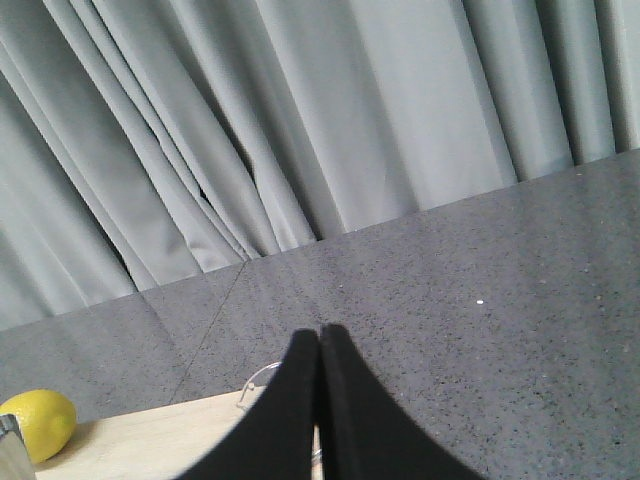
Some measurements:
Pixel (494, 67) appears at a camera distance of 61.9cm.
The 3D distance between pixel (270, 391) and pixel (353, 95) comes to 60.2cm.
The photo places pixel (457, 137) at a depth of 64.9cm.
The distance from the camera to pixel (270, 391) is 8.5cm.
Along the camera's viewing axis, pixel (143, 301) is 78.2cm out.
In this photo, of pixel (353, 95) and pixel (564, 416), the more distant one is pixel (353, 95).
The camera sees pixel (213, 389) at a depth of 50.5cm.
